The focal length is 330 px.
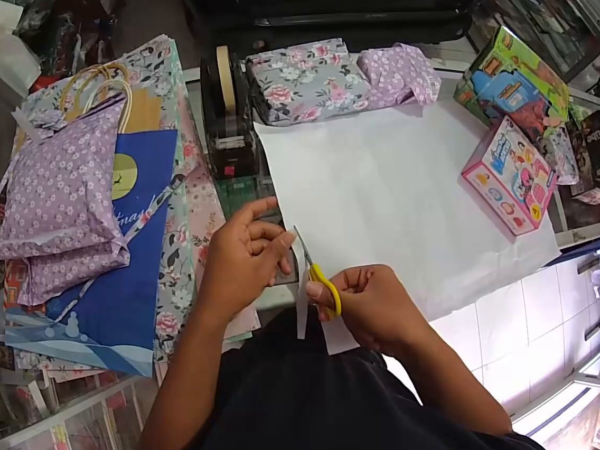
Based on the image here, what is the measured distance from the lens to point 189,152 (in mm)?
414

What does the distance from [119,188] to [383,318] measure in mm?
369

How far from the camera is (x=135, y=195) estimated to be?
1.288 feet

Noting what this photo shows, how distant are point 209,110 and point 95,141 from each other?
151mm

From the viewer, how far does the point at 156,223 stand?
1.249ft

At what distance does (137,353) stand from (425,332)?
33.0 centimetres

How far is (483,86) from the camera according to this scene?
16.99 inches

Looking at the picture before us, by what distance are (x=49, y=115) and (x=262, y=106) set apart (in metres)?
0.34

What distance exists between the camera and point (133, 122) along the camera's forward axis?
41.5cm

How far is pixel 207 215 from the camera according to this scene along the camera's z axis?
1.319 ft

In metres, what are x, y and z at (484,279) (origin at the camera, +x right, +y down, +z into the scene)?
(0.279, 0.074, 0.425)

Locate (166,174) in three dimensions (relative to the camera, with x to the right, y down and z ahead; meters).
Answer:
(-0.175, -0.070, 0.401)

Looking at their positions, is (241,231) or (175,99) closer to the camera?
(241,231)

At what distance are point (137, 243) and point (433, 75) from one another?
498mm

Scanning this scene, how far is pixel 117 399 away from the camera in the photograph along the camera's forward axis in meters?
0.87

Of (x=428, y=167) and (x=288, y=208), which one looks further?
(x=428, y=167)

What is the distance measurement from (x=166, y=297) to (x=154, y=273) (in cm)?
3.4

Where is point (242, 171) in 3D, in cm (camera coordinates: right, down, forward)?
(-7.2, -6.9, 40.4)

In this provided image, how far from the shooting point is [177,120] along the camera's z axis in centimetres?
41.8

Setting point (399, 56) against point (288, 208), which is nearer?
point (288, 208)

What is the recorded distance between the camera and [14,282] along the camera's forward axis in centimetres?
33.0
